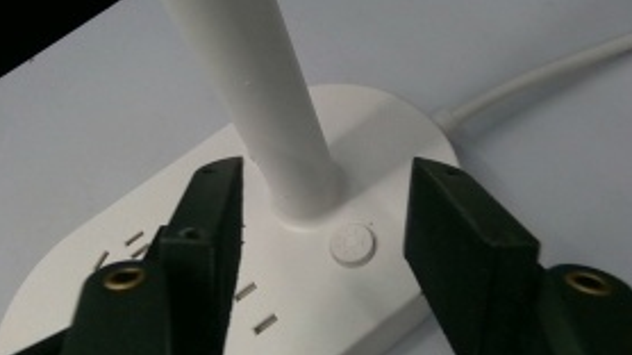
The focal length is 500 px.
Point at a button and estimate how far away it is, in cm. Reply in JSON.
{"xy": [353, 242], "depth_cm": 15.7}
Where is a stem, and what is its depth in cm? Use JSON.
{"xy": [251, 46], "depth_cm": 10.6}
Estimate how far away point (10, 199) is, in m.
0.258
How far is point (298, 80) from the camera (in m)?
0.123
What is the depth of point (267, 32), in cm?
10.6
